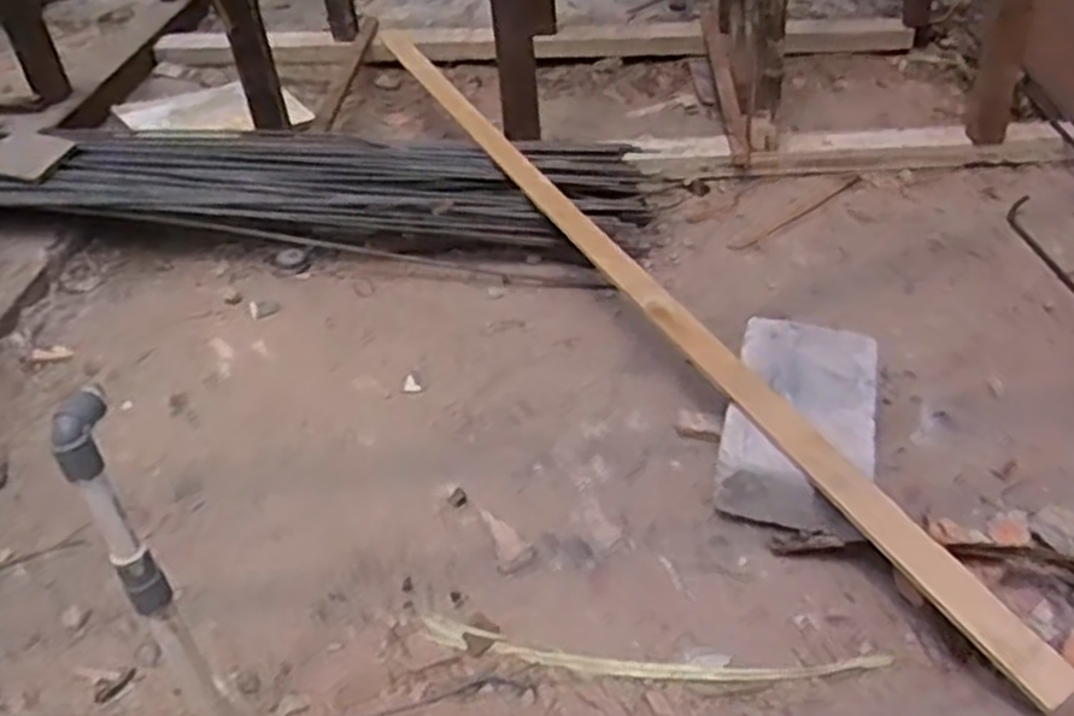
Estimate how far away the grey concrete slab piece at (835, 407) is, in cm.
130.3
